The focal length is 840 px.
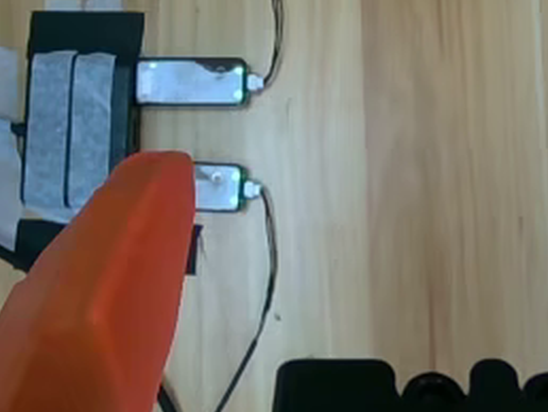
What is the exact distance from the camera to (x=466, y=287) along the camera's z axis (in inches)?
16.07

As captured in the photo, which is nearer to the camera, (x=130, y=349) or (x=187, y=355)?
(x=130, y=349)

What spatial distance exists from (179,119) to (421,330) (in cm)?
15.8

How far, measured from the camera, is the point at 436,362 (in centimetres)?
41.0

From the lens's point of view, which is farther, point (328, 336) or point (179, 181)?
point (328, 336)

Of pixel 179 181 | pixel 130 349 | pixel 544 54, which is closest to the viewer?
pixel 130 349

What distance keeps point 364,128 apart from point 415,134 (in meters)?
0.026

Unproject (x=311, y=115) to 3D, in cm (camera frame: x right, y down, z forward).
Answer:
(1.9, -4.5, 41.6)

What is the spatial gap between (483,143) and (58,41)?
217 millimetres

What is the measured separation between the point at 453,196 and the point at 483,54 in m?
0.074

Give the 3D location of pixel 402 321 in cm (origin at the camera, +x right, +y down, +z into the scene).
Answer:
(6.4, 5.7, 41.1)

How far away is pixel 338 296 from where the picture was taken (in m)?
0.415

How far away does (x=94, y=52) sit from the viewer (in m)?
0.422

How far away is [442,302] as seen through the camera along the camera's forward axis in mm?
409

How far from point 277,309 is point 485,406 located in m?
0.341

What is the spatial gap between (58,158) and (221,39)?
0.096 meters

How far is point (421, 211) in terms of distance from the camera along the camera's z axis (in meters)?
0.411

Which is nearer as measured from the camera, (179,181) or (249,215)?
(179,181)

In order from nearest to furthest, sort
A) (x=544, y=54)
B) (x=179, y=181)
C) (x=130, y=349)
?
(x=130, y=349)
(x=179, y=181)
(x=544, y=54)

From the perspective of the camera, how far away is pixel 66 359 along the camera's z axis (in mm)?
104

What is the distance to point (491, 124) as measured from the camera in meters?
0.407

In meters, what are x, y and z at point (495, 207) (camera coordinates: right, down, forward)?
(0.111, 0.001, 0.407)

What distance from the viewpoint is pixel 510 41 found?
0.406 metres
